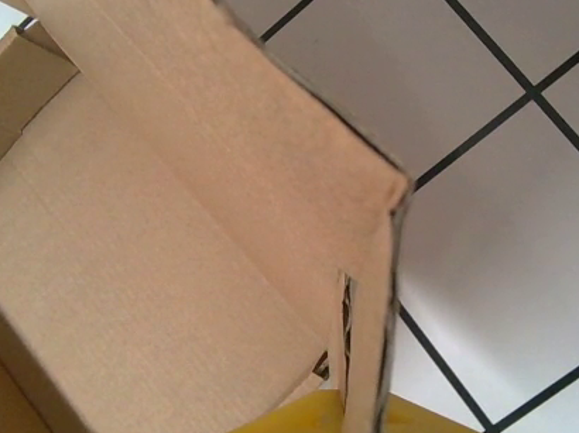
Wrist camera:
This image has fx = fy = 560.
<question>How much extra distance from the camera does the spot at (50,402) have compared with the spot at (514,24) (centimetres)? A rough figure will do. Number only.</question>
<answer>6</answer>
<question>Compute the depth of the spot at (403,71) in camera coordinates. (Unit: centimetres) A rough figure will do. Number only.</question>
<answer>24</answer>
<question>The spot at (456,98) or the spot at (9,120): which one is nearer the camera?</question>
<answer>spot at (456,98)</answer>
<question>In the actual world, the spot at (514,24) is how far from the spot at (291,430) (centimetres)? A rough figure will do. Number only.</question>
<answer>21</answer>
